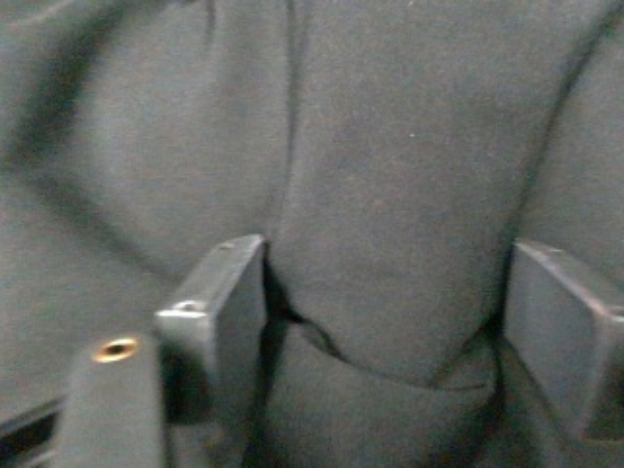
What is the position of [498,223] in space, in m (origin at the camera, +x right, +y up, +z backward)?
(0.041, 0.002, -0.091)

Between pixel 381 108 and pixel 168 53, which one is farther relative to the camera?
pixel 168 53

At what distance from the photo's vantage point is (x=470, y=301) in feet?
0.295

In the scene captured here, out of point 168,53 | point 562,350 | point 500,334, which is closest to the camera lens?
point 562,350

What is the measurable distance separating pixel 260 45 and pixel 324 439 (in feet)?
0.318

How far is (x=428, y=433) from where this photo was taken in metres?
0.084

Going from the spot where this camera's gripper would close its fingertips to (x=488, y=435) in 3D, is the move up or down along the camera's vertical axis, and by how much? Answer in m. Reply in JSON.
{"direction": "down", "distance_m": 0.036}

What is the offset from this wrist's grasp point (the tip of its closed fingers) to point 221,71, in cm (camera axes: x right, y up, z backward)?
(-4.0, 4.9, -0.1)

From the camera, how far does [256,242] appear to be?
0.094 metres

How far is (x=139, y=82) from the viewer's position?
11.8 cm

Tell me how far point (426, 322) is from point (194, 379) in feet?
0.154

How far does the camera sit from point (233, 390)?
0.249ft

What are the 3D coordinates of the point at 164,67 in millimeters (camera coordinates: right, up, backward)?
(-39, 45, -117)

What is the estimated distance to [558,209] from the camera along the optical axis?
95 mm

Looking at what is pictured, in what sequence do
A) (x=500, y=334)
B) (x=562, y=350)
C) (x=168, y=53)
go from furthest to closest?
(x=168, y=53) → (x=500, y=334) → (x=562, y=350)

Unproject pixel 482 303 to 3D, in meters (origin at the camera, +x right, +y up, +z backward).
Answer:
(0.038, -0.015, -0.091)

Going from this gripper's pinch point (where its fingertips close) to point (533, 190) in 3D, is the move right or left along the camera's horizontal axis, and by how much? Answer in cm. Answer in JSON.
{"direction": "right", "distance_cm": 3.7}

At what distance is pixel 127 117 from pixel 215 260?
5.3cm

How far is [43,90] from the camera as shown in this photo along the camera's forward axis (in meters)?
0.116

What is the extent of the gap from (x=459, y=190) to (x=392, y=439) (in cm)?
5.4

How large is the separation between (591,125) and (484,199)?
1.30 inches

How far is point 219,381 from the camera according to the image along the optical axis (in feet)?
0.230

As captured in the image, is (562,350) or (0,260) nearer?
(562,350)

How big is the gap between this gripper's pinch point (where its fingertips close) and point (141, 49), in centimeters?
8.7

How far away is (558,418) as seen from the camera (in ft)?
0.244

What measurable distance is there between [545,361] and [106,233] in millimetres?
103
